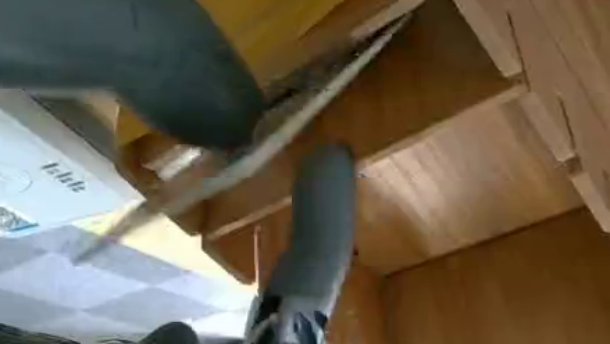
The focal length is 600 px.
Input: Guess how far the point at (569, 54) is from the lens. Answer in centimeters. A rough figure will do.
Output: Its depth is about 17 cm.
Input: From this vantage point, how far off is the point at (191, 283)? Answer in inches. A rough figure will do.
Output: The camera is 101 in from the point at (191, 283).
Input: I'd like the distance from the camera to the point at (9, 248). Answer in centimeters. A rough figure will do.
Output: Roughly 213 cm from the viewpoint.
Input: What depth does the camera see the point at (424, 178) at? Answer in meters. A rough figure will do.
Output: It's 0.21 m away.
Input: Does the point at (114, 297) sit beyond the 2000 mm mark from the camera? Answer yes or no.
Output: Yes
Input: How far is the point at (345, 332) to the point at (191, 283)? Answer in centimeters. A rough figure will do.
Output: Looks like 244 cm.
